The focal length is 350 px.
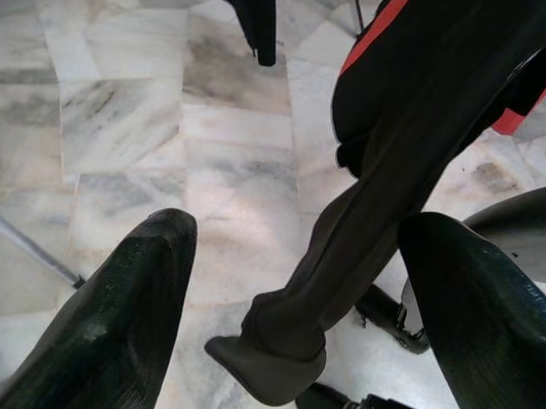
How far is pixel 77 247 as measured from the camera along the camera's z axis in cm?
81.6

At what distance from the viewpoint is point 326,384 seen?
2.341 ft

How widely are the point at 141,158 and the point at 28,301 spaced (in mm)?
411

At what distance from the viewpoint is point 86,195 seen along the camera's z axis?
2.860ft

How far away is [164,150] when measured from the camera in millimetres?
934

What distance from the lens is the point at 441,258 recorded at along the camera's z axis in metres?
0.08

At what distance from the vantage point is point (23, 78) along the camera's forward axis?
1016 mm

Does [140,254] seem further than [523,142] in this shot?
No

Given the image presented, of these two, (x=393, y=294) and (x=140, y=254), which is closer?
(x=140, y=254)

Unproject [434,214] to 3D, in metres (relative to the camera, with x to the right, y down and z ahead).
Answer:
(0.042, 0.003, 0.091)

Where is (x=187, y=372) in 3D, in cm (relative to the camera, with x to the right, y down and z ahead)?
(-17.4, 34.1, 71.3)

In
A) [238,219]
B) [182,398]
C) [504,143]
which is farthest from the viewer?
[504,143]

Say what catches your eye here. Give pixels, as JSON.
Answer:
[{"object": "sleeve", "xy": [342, 257]}]

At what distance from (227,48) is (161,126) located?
0.35m

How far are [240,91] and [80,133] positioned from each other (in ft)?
1.49

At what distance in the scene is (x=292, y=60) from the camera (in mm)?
1104

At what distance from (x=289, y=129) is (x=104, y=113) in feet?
1.70

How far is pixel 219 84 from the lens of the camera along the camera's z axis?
3.408 feet
